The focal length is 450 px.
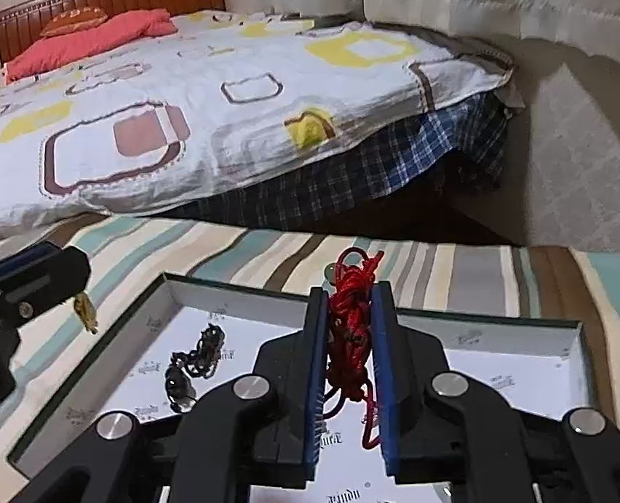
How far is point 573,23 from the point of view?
576 millimetres

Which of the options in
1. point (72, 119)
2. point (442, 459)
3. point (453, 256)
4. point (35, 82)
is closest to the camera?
point (442, 459)

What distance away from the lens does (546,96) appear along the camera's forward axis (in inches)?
30.10

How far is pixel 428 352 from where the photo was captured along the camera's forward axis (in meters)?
0.09

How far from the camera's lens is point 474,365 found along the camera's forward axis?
11.20 inches

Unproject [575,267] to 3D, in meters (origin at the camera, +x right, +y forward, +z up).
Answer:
(0.241, 0.356, -0.022)

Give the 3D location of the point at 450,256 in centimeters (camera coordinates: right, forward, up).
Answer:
(13.4, 41.4, -0.7)

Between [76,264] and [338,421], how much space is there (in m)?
0.19

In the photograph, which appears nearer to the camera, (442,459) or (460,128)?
(442,459)

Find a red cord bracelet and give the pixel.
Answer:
(348, 333)

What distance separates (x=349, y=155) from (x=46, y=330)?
583 mm

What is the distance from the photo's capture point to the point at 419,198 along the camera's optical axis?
41.35 inches

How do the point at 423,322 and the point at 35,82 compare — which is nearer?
the point at 423,322

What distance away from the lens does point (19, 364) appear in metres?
0.33

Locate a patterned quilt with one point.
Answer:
(128,129)

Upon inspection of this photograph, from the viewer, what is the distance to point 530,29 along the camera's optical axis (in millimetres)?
685

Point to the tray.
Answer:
(506, 325)

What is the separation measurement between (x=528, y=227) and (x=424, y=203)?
26.7cm

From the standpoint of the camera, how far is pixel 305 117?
2.362 feet

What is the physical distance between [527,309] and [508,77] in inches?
25.69
